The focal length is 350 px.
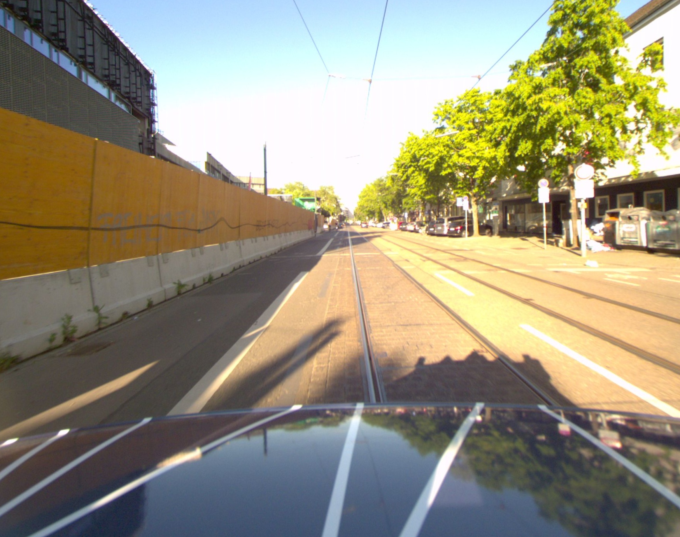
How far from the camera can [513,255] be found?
50.9 feet

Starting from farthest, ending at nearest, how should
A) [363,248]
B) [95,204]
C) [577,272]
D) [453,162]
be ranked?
[453,162], [363,248], [577,272], [95,204]

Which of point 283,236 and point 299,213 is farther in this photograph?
point 299,213

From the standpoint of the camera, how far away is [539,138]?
15324 millimetres

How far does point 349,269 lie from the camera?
1236 cm

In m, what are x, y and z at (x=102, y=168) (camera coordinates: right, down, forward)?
(-3.83, -1.65, 5.83)

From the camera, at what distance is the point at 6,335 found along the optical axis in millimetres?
4560

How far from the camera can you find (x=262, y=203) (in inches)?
657

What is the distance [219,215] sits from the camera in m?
11.2

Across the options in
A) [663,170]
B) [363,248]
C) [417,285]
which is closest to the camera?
[417,285]

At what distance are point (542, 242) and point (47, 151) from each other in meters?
22.3

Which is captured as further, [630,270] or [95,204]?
[630,270]

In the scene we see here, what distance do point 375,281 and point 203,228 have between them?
5.04 meters

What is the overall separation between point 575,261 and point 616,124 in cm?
514

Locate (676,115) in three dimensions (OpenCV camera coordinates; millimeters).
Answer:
(12389, -5575, 11693)

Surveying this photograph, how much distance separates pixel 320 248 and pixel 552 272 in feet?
47.7

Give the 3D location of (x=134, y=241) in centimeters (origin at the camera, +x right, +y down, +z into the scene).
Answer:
(-389, -54, 700)

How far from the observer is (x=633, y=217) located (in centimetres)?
1306

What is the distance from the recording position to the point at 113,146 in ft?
104

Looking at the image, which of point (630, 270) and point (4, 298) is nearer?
point (4, 298)

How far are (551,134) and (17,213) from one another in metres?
16.2

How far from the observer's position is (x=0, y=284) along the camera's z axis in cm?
450

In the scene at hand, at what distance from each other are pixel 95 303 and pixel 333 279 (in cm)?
582
